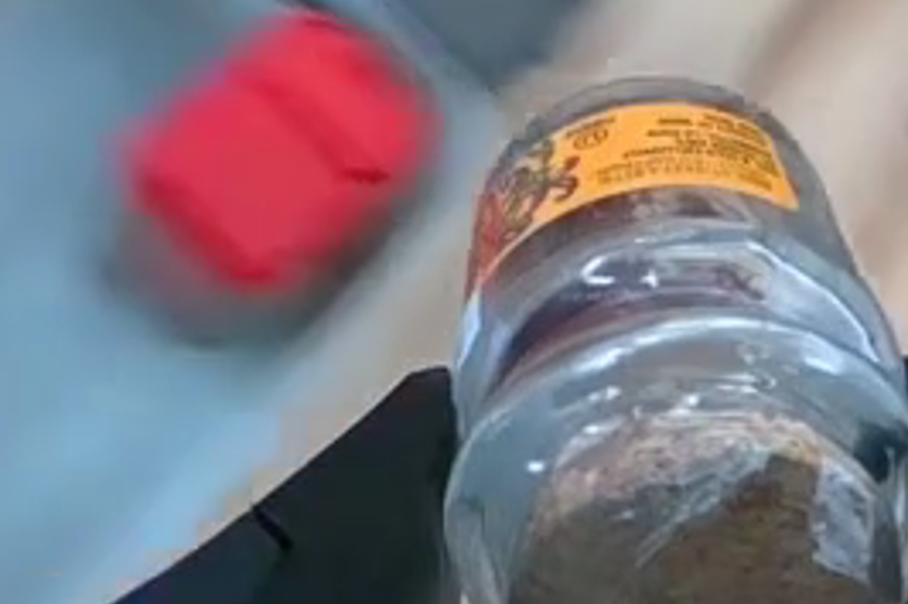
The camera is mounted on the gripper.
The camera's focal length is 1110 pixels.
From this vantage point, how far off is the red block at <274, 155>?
Close to 25.3 centimeters.
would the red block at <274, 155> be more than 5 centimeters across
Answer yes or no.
yes
